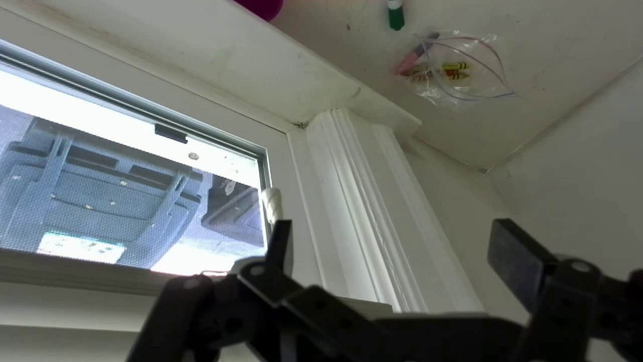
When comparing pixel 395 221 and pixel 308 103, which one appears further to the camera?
pixel 308 103

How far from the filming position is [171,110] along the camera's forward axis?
0.32 meters

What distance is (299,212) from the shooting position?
34.2 centimetres

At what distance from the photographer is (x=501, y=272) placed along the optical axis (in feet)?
0.49

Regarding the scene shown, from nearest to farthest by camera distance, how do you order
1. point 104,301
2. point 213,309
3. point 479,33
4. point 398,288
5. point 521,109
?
point 213,309 < point 104,301 < point 398,288 < point 479,33 < point 521,109

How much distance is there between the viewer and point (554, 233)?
0.61 meters

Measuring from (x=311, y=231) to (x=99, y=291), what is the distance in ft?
0.66

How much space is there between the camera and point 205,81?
37.1 cm

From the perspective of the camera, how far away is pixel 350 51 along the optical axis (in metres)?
0.46

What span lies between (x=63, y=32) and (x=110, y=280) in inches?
9.71

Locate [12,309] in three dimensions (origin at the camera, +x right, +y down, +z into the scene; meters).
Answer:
(-0.110, 0.044, 0.130)

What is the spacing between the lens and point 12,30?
0.874 feet

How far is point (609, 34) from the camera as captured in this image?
1.738 ft

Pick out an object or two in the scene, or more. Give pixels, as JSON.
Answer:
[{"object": "white cord", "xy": [272, 204]}]

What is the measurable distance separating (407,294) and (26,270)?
0.754ft

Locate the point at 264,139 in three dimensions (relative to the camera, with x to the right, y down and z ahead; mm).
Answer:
(-63, -47, 387)

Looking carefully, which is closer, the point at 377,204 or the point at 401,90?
the point at 377,204

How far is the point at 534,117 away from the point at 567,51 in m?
0.12
